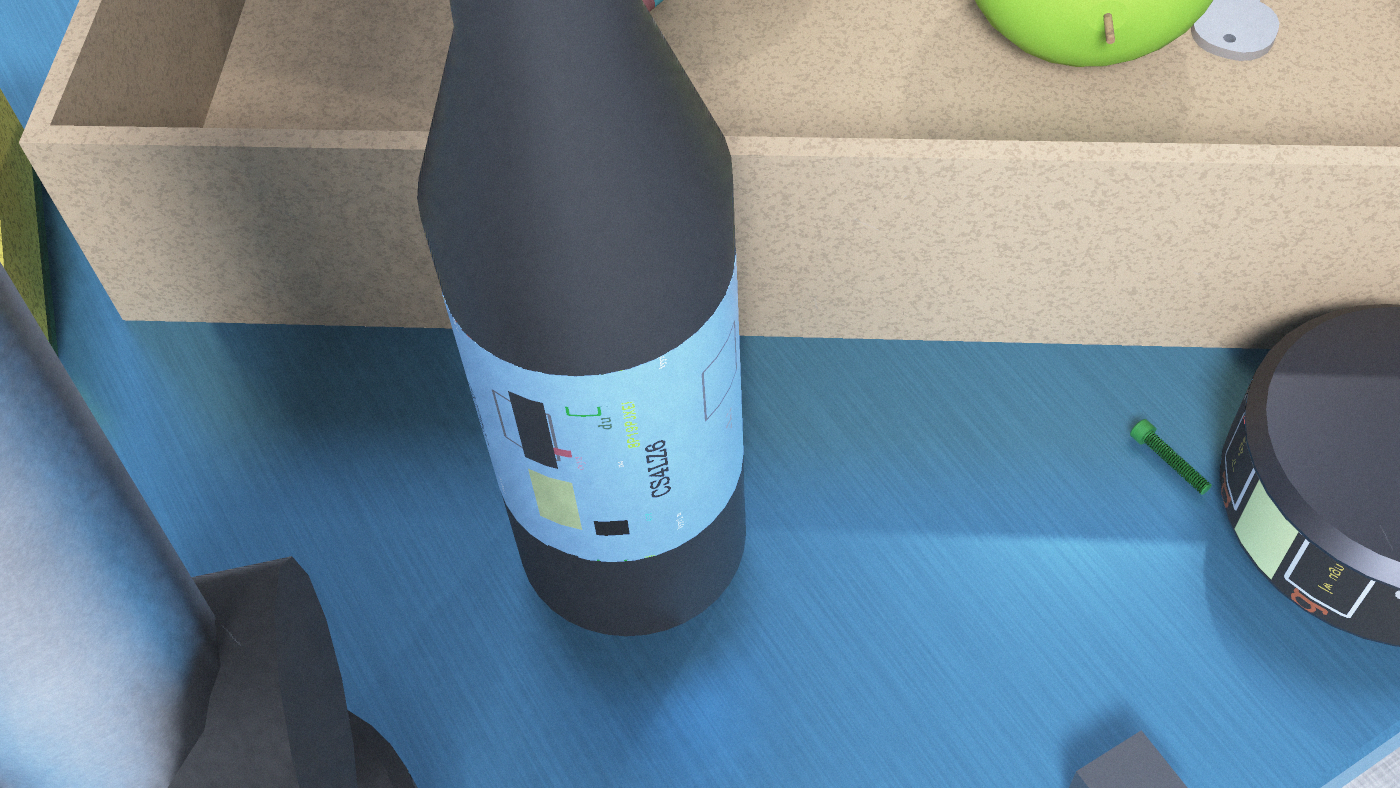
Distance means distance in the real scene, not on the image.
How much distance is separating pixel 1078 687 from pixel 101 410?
27.7 centimetres

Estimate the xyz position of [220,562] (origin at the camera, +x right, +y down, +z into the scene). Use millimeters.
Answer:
(-127, 45, 404)

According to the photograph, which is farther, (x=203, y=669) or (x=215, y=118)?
(x=215, y=118)

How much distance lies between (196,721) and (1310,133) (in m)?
0.373

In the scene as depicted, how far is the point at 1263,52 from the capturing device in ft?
1.598

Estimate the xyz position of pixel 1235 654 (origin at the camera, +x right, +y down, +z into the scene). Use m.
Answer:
(0.132, 0.064, 0.377)

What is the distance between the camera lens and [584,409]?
0.988ft

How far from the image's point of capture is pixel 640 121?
25.9cm

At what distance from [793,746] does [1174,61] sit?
260 millimetres

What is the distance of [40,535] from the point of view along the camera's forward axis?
0.199 m

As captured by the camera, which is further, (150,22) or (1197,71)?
(1197,71)

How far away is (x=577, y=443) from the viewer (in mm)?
312

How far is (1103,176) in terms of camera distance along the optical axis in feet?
1.230

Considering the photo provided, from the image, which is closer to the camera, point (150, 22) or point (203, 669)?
point (203, 669)

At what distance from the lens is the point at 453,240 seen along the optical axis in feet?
0.904

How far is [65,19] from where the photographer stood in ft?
1.730

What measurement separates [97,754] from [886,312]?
0.831ft

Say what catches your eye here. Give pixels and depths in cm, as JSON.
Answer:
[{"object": "bolt", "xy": [1168, 455], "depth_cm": 40.5}]
